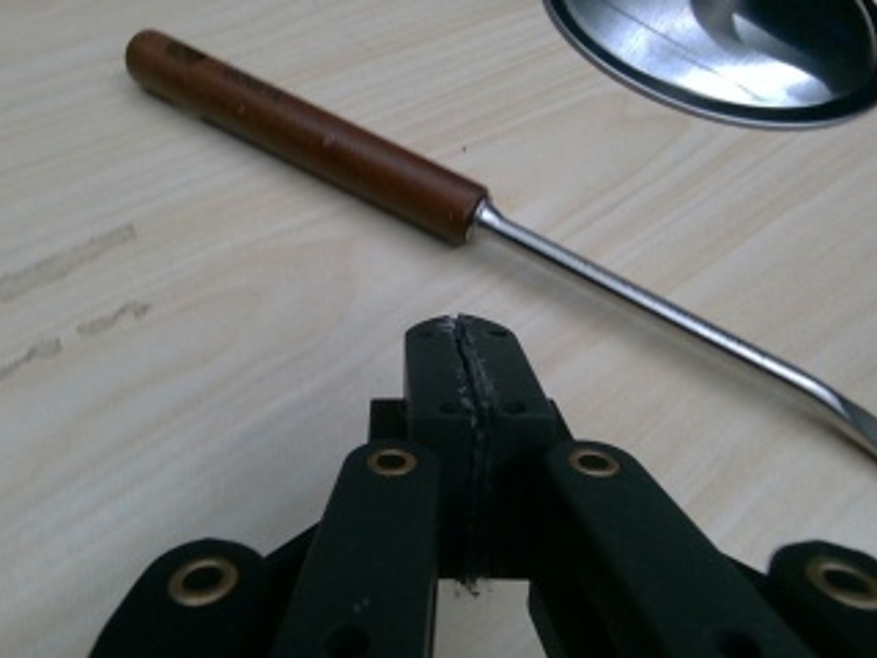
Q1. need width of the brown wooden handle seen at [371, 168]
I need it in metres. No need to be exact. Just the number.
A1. 0.02

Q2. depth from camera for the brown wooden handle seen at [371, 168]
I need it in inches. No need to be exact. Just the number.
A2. 7

